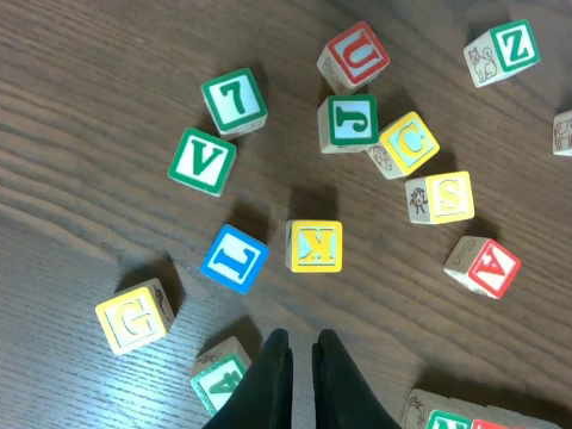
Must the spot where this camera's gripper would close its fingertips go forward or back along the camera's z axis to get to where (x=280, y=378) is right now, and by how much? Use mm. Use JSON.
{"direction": "back", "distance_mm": 21}

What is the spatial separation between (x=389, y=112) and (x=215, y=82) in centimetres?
11.9

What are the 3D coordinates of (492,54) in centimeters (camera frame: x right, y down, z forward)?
(13.4, -10.4, 24.5)

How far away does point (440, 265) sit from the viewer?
0.878 feet

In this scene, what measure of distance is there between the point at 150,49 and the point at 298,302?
18.6 cm

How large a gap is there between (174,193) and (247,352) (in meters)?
0.11

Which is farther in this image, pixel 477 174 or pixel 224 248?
pixel 477 174

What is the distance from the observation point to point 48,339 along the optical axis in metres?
0.24

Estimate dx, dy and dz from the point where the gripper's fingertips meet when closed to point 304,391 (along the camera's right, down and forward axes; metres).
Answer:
(0.010, 0.084, 0.161)

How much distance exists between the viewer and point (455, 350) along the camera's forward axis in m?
0.27

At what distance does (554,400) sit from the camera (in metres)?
0.28

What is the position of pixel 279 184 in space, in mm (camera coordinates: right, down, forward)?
(-4, -20, 254)

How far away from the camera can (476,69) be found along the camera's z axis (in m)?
0.26

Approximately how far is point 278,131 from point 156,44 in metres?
0.09

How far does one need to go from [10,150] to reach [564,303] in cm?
39.0

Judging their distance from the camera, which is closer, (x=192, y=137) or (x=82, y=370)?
(x=192, y=137)

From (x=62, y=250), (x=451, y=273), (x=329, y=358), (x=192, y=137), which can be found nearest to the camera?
(x=329, y=358)

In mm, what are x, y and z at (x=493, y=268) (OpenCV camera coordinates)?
(132, 34, 240)

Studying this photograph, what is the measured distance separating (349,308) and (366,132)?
116mm

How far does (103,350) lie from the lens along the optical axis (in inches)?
9.48

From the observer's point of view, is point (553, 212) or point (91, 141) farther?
point (553, 212)

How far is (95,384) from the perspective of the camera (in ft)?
0.79

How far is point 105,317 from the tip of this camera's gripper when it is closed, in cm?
15.6

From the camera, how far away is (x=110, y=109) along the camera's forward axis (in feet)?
0.79

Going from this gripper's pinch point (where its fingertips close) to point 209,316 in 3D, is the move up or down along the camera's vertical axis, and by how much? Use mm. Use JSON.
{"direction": "down", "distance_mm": 31}

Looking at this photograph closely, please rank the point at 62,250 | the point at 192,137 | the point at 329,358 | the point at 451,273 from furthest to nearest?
the point at 451,273
the point at 62,250
the point at 192,137
the point at 329,358

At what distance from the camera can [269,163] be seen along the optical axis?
9.97 inches
